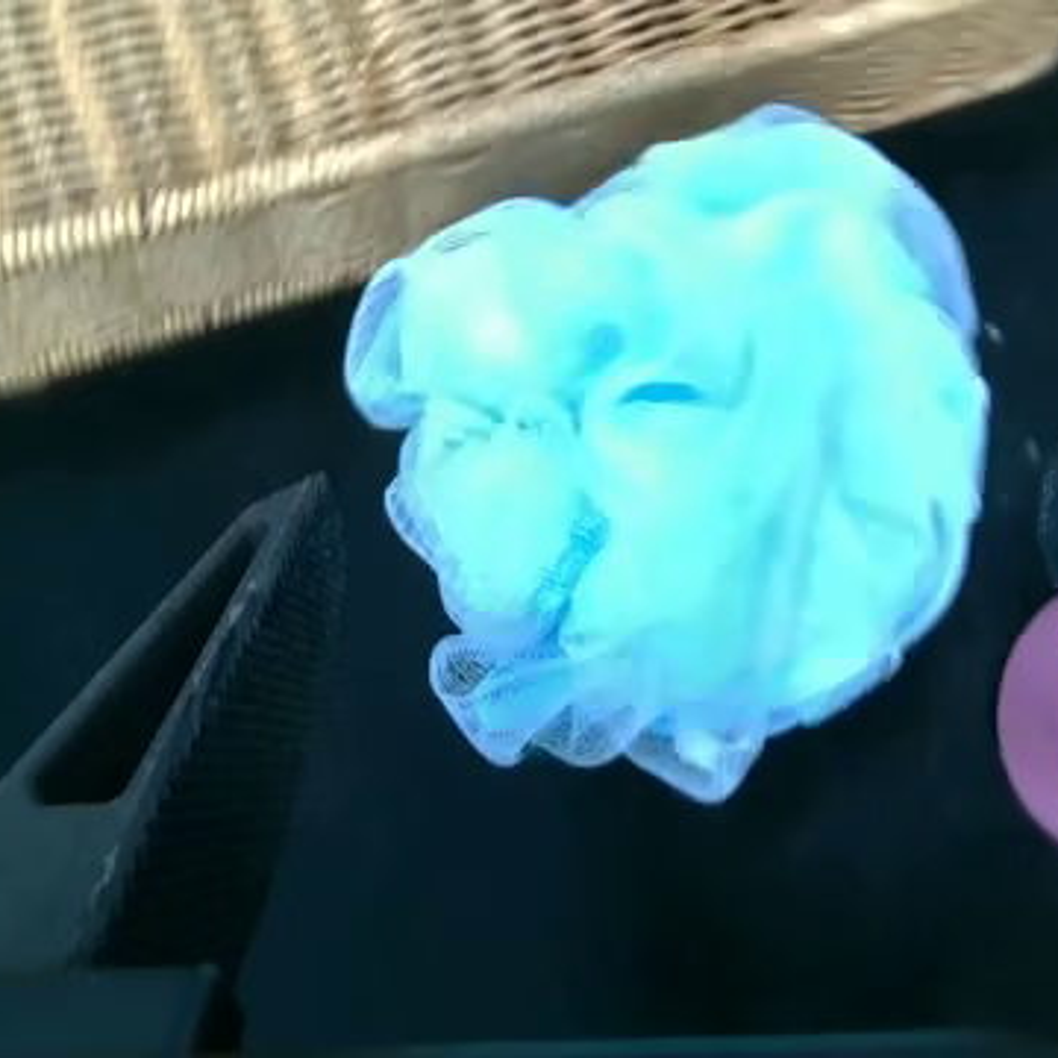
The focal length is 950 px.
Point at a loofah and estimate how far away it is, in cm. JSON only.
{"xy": [692, 442], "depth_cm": 17.0}
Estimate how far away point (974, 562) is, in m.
0.277
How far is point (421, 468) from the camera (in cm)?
18.8
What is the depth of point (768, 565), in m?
0.174
